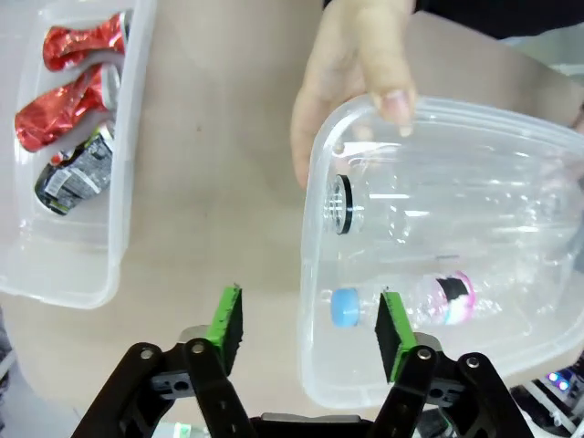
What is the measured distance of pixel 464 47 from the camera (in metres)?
0.33

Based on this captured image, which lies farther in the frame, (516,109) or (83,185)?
(516,109)

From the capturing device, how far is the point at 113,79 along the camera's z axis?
0.884ft

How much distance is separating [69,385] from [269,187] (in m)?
0.43

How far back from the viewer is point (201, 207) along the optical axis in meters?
0.34

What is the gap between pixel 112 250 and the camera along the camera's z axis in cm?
24.6

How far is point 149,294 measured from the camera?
1.189 feet

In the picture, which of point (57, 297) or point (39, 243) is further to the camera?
point (39, 243)

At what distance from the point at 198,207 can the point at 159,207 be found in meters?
0.04

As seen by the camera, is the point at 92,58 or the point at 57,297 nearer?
the point at 57,297

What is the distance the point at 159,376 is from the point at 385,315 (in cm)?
9.2

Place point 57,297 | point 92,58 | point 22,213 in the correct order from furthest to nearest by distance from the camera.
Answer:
1. point 22,213
2. point 92,58
3. point 57,297

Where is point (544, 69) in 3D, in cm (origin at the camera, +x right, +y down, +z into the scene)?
(37.7, -23.0, 35.0)

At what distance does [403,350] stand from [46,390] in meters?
0.57

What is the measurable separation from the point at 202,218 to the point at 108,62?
194mm

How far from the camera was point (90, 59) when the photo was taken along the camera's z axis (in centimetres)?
28.0

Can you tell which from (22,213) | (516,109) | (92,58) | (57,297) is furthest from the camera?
(516,109)

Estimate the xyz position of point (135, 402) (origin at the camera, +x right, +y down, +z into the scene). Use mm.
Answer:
(-47, 54, 82)

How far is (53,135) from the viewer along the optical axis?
0.852ft

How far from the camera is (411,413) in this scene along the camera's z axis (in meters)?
0.08

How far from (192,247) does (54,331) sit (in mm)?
254

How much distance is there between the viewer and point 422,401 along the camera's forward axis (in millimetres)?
80

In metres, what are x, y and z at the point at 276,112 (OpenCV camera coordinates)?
(-0.016, -0.115, 0.328)
